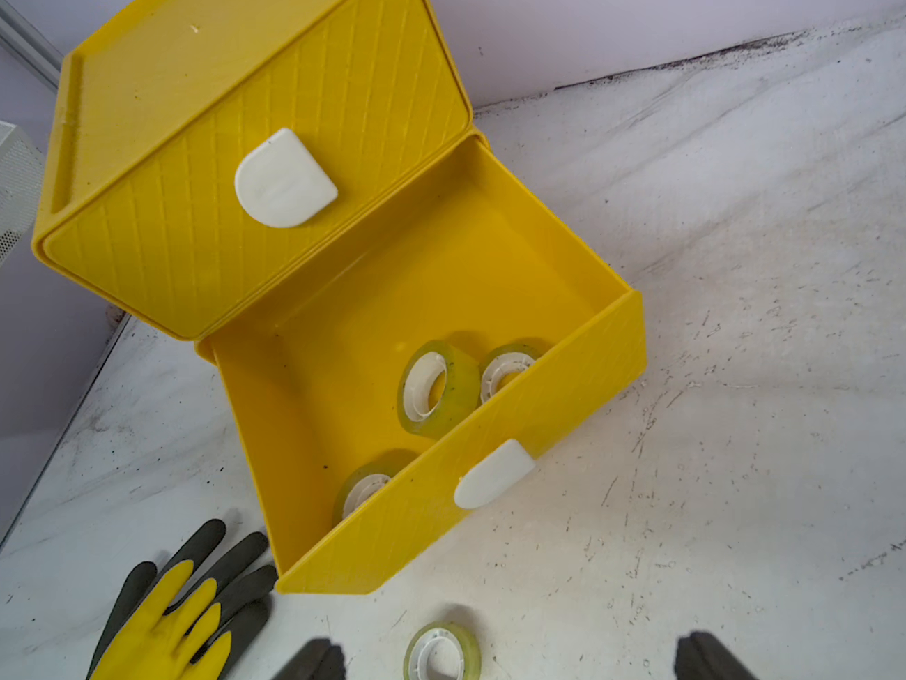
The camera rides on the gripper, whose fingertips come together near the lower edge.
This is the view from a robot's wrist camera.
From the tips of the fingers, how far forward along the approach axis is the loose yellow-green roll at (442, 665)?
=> 12 centimeters
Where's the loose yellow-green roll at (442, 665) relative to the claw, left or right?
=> left
